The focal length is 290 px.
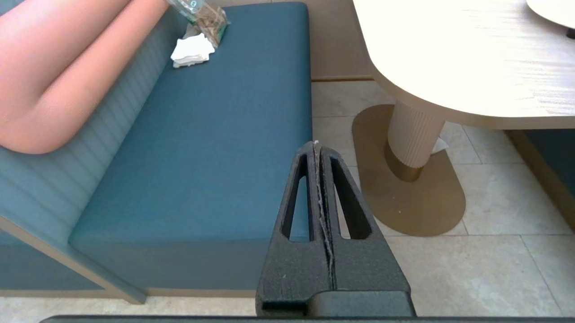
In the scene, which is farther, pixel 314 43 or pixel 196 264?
pixel 314 43

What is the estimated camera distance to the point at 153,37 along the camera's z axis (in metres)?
0.946

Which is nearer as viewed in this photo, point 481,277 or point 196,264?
point 196,264

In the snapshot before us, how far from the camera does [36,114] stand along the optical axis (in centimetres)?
50.0

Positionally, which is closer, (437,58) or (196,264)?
(437,58)

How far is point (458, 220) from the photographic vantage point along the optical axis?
1.065 meters

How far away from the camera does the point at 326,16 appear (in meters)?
1.390

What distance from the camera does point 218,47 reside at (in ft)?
3.534

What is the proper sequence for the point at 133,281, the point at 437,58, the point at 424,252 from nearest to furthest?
1. the point at 437,58
2. the point at 133,281
3. the point at 424,252

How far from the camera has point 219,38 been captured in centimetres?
110.6

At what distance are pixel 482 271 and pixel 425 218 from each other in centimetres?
23.6

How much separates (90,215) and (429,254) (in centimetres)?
100.9

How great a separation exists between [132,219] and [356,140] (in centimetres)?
101.3

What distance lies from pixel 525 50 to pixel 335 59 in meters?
1.203

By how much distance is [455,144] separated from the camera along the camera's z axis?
1314mm

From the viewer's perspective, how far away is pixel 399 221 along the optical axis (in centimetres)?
107.9

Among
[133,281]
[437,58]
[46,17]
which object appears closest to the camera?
[437,58]

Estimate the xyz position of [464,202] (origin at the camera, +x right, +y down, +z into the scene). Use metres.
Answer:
(0.679, 0.143, 1.110)

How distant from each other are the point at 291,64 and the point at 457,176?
826mm

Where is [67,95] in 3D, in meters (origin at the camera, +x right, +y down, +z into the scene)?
(-0.420, -0.133, 0.560)

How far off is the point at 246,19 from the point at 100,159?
2.714 feet

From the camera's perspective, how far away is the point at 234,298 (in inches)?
36.65

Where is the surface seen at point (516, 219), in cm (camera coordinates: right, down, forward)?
(84.7, 20.2, 106.6)
